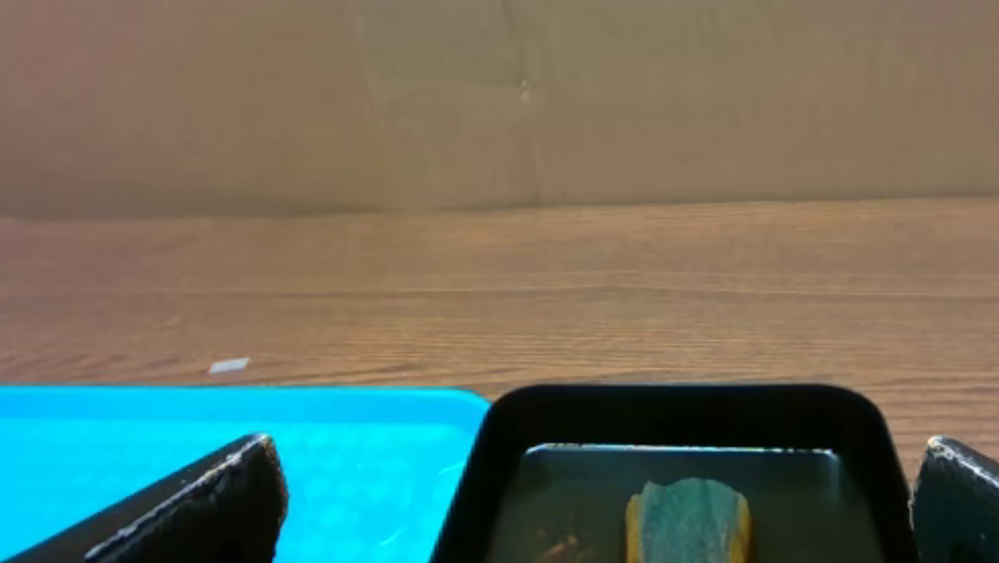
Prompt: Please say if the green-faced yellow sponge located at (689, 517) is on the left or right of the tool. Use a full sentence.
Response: For alignment with the green-faced yellow sponge located at (689, 517), the direction of travel is right.

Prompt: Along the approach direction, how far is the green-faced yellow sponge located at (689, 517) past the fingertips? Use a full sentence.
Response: The gripper's remaining advance to be level with the green-faced yellow sponge located at (689, 517) is 5.1 in.

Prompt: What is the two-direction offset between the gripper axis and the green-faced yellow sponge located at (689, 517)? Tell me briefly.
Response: Move 1.5 in right and 6.0 in down.

